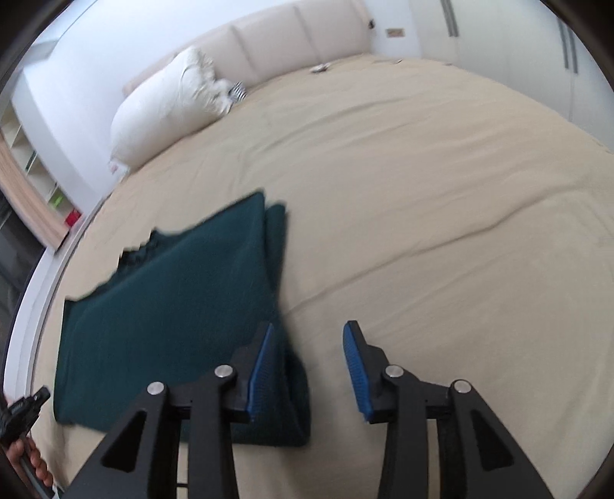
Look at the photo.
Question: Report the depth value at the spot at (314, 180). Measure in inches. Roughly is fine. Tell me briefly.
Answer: Depth: 12 inches.

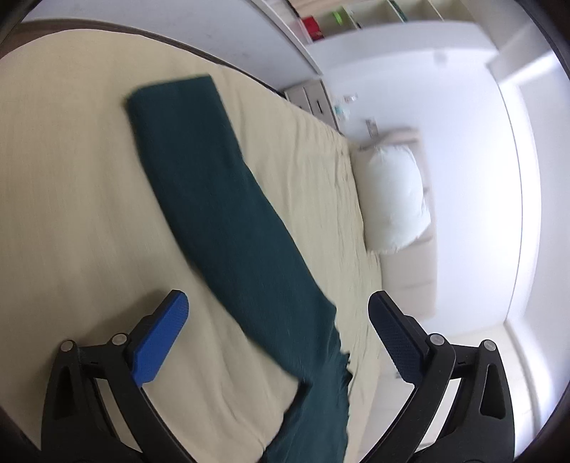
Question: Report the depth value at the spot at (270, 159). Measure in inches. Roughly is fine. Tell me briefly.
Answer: Depth: 10 inches.

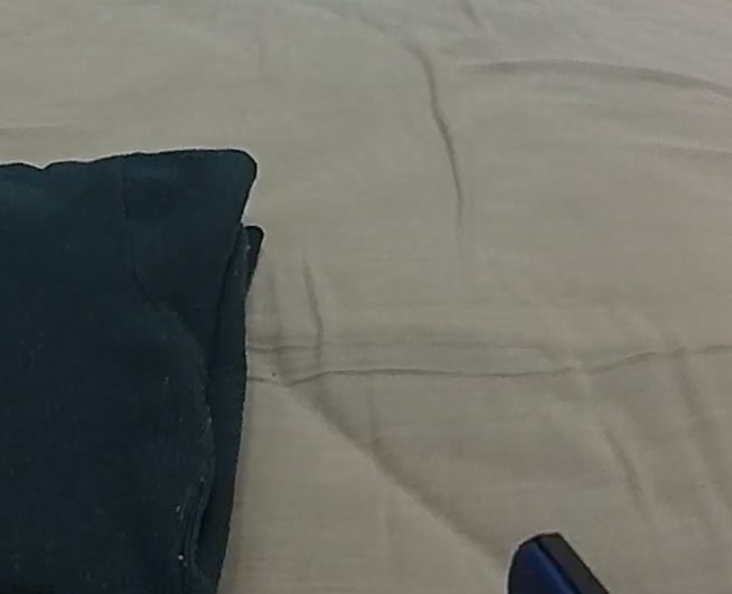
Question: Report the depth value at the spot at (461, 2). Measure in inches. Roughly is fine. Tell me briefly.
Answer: Depth: 29 inches.

